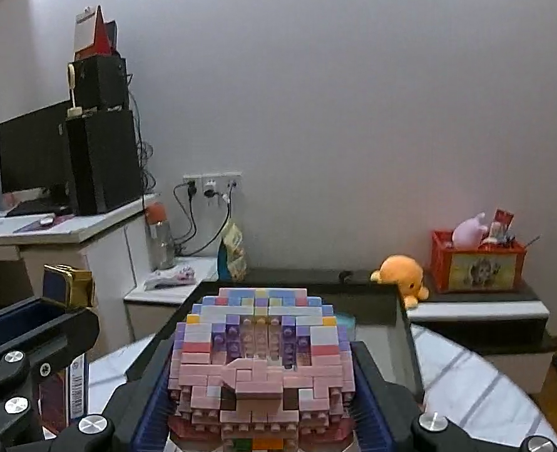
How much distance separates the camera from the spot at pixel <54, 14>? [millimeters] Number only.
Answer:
1445
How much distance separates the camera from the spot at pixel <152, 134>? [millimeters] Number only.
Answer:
1514
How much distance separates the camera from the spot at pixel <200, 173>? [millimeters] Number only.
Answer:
1522
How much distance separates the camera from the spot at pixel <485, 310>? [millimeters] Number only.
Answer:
1092
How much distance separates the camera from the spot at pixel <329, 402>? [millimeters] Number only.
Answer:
87
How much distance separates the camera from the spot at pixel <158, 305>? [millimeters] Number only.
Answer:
1258
